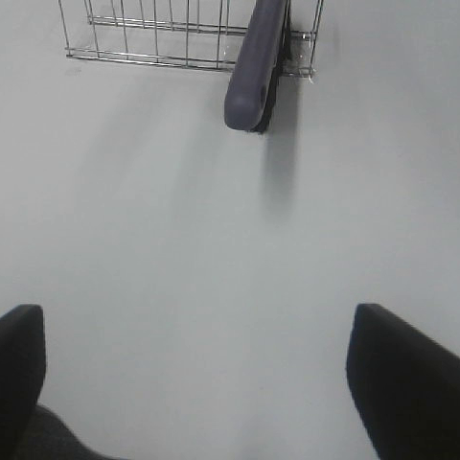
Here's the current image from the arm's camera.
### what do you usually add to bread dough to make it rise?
yeast

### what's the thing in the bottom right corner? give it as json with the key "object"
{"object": "black gripper finger"}

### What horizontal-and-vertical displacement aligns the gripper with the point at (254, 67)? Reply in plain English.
I'd say 43 mm to the right and 49 mm up.

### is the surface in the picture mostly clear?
yes, most of the surface is empty.

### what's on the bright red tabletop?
the tabletop isn't red, it's pale grey or white

